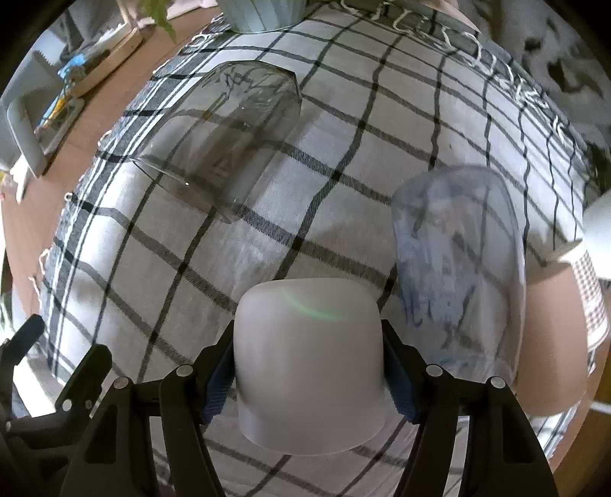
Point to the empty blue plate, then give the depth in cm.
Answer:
No empty blue plate visible
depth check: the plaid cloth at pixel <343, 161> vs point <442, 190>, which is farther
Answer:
The plaid cloth at pixel <343, 161>
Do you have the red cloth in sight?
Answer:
No
